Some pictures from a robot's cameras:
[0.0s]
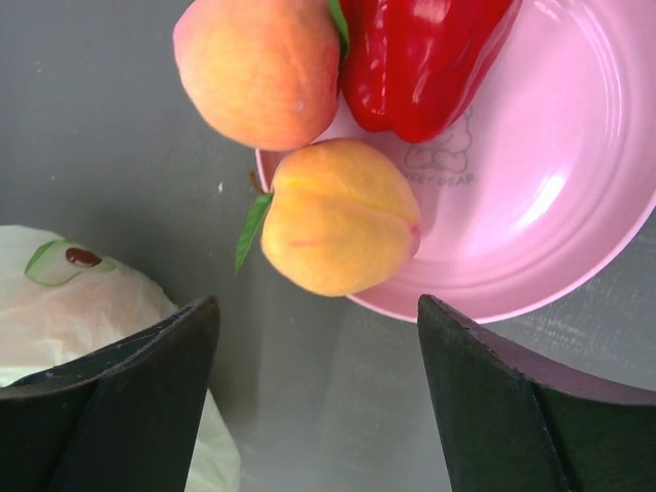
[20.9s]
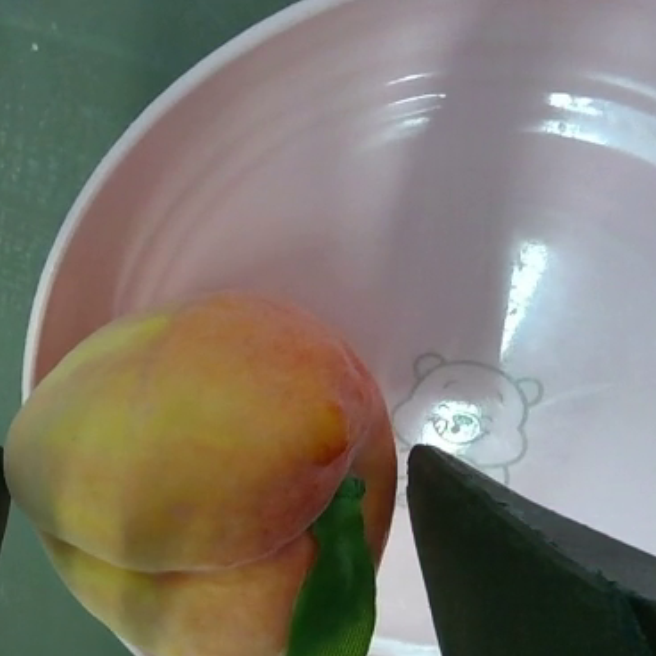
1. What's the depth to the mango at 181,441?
Around 112 mm.
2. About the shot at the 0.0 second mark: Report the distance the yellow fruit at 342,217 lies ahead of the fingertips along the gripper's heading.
Roughly 40 mm ahead of the tips.
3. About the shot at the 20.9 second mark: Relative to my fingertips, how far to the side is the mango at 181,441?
Probably 3 mm to the left.
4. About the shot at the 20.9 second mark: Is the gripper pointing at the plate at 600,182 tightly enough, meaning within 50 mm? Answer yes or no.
No
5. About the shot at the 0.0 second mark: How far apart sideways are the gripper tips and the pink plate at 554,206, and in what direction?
120 mm to the right, approximately.
